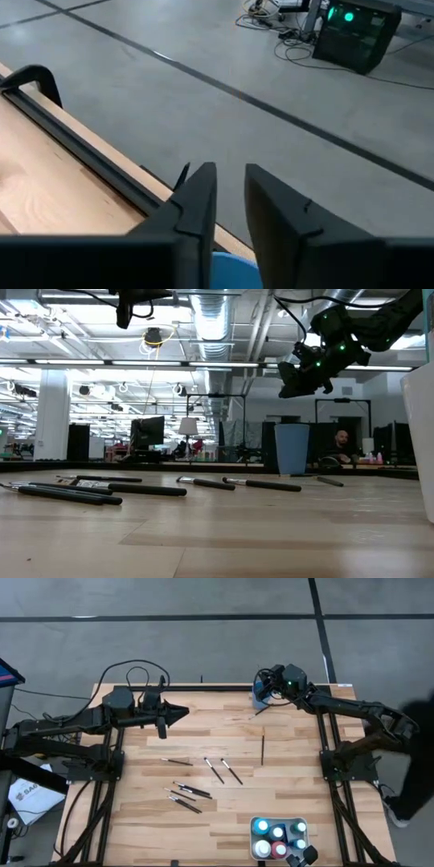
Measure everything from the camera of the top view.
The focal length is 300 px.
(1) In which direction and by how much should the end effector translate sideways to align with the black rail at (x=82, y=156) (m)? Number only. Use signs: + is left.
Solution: +0.159
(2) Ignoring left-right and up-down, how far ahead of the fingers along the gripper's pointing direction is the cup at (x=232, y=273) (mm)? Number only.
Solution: 35
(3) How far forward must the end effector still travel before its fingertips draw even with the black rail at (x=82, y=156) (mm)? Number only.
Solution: 235
